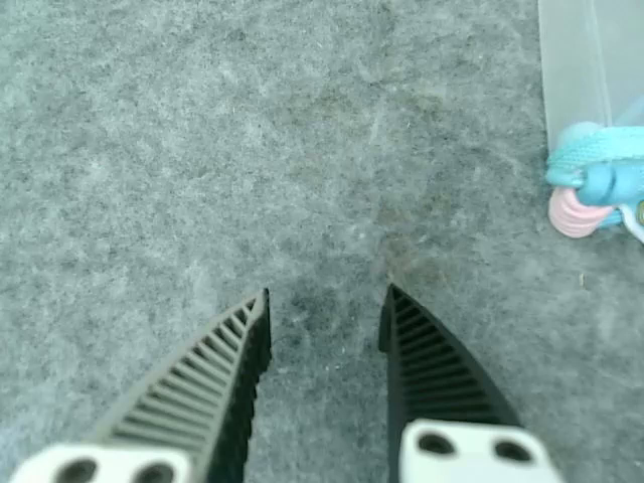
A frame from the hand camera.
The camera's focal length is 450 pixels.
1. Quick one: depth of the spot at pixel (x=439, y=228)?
approx. 15.3 cm
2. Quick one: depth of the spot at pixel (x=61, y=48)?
approx. 17.8 cm
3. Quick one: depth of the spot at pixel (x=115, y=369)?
approx. 15.0 cm
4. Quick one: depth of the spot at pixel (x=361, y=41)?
approx. 17.0 cm
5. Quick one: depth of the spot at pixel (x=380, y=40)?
approx. 17.0 cm
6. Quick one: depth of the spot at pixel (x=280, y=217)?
approx. 15.8 cm
